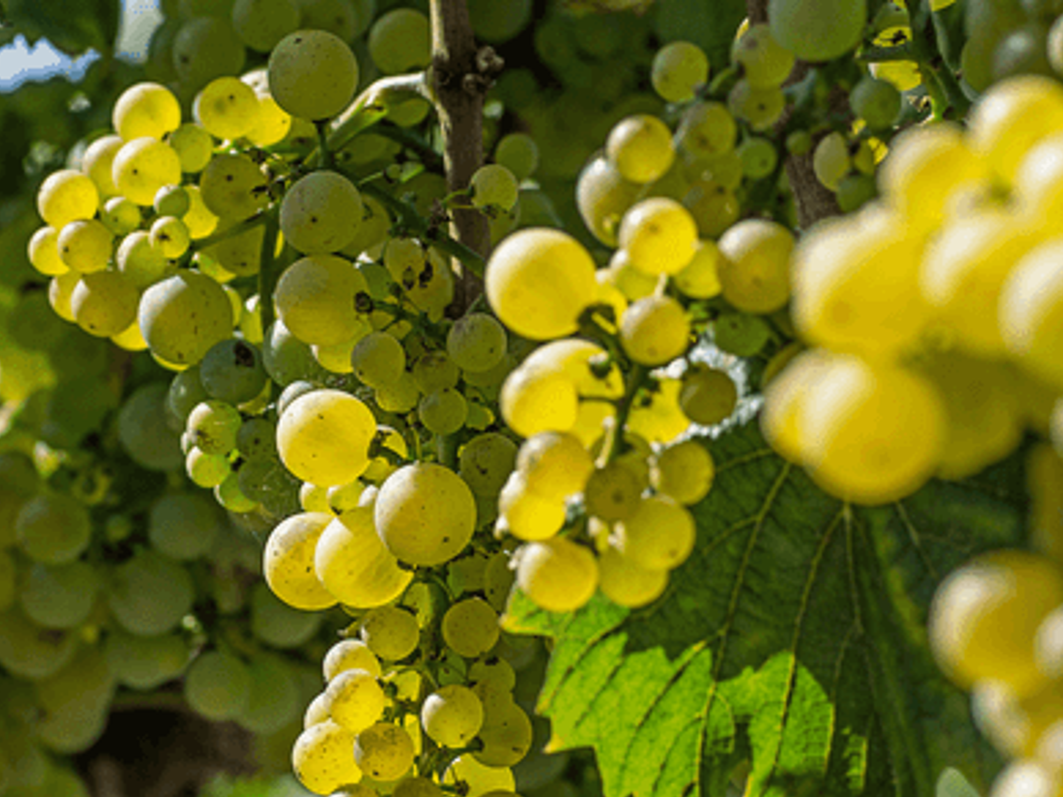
(1) What's the minimum gripper opening that fits around the green grape at pixel <541, 283>, in cm?
Solution: 1.4 cm.
(2) What's the straight distance from the green grape at pixel <541, 283> over to the dark green leaf at pixel <784, 661>, in cm?
Solution: 9.4 cm.
